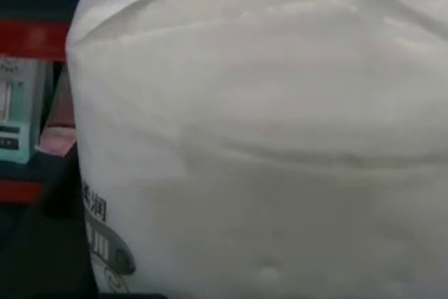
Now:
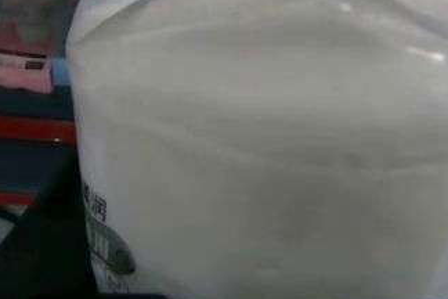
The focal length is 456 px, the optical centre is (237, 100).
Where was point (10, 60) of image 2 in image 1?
[68, 132]
